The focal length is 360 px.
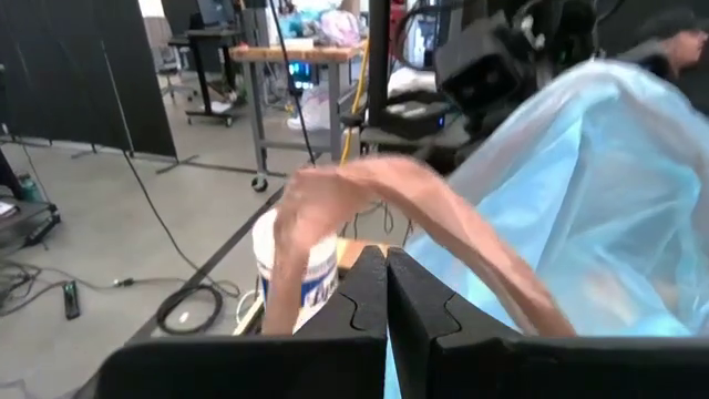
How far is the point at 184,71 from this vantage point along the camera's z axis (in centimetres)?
438.8

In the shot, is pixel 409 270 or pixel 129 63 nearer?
pixel 409 270

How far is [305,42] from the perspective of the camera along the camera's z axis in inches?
89.60

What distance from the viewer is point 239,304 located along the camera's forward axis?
1.687 metres

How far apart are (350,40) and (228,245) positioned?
1476 mm

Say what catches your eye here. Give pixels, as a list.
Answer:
- stretched band (465, 222)
- bag (576, 190)

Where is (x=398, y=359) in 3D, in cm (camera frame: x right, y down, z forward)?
(1.0, 3.7, 8.5)

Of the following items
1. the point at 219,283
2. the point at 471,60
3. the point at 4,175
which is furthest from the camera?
the point at 4,175

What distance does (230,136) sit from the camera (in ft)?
12.068

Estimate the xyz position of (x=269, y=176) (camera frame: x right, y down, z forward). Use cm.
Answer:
(-69.9, -21.2, 287.1)

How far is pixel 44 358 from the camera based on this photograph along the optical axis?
147.6 cm

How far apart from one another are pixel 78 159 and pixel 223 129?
4.385 feet

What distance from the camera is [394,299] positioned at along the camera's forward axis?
0.085 m

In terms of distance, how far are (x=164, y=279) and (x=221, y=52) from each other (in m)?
2.754

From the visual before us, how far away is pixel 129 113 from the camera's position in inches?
122.65

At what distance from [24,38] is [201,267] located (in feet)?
9.252

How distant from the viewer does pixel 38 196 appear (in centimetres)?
241.0

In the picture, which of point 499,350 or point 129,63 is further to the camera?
point 129,63
